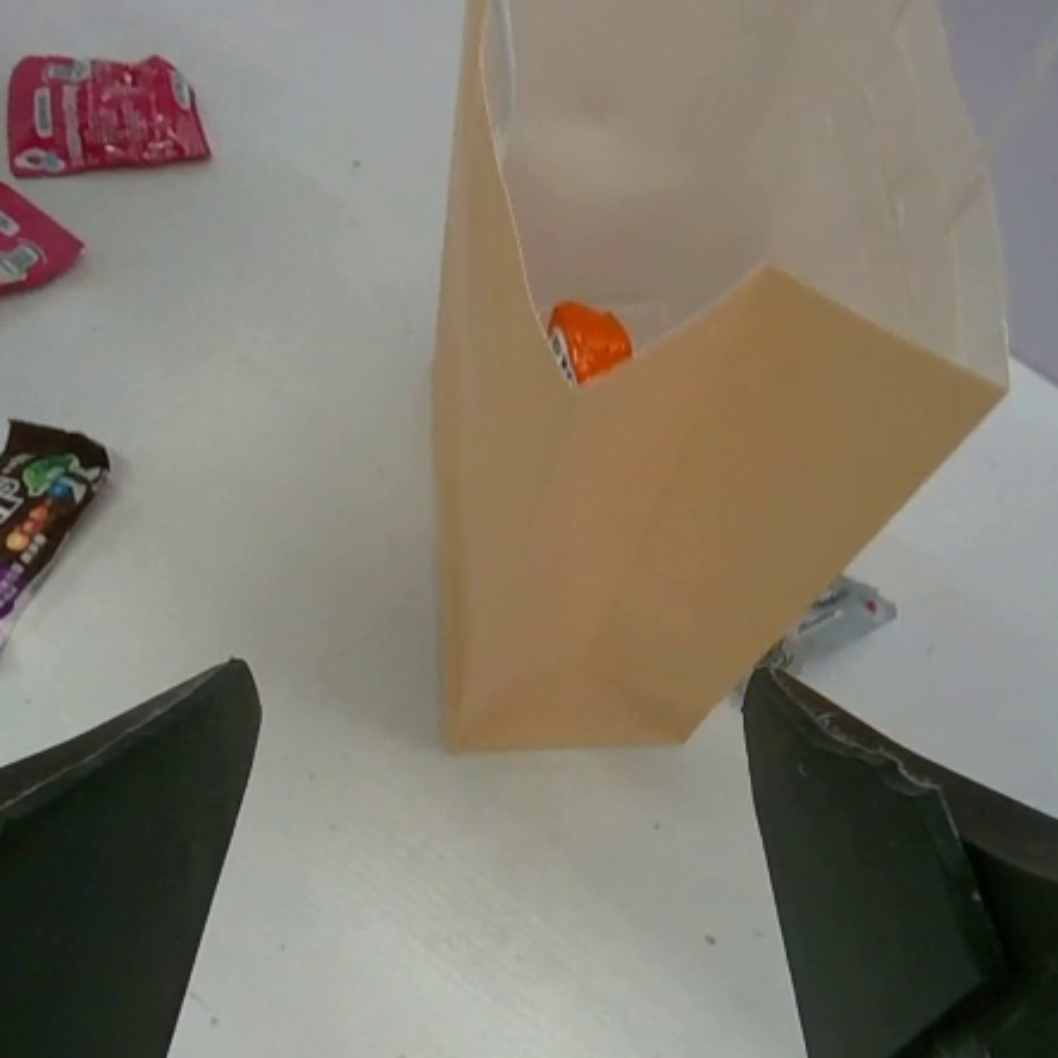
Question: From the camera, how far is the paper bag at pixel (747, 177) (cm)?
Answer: 36.1 centimetres

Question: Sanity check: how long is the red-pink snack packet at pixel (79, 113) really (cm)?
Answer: 10.2 centimetres

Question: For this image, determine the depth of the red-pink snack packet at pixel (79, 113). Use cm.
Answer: 51.6 centimetres

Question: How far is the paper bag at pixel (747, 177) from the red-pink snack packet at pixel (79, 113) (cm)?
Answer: 38.6 centimetres

